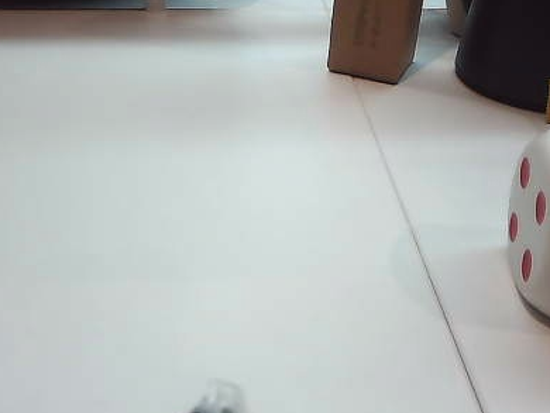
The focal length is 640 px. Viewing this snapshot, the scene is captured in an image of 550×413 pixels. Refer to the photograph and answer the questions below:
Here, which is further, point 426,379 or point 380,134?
point 380,134

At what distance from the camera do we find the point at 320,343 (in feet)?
1.034

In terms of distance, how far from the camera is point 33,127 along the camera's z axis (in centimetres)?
49.9

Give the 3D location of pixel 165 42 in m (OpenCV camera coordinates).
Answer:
(-0.115, -0.173, 0.668)

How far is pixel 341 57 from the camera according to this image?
59.3cm

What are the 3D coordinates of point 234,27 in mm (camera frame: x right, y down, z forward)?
(-46, -203, 718)

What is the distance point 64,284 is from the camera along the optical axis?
13.65 inches

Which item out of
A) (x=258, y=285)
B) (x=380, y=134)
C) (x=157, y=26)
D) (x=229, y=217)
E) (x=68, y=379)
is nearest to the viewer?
(x=68, y=379)

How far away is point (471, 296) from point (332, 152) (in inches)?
6.64

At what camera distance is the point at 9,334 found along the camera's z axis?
0.316m

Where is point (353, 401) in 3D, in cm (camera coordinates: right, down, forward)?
(3.4, 8.5, 28.7)

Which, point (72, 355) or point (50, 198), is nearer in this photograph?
point (72, 355)

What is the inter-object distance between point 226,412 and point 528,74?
15.73 inches

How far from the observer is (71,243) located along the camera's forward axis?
0.377 m

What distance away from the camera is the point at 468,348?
0.315m

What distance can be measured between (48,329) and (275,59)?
393 millimetres

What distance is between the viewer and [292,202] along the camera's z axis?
418 mm

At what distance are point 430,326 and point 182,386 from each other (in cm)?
12.6

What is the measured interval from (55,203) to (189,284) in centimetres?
12.2

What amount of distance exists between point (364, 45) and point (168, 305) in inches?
13.46

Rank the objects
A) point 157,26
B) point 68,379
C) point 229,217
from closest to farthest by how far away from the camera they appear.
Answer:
point 68,379
point 229,217
point 157,26

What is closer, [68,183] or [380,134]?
[68,183]

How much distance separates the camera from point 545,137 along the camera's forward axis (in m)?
0.321
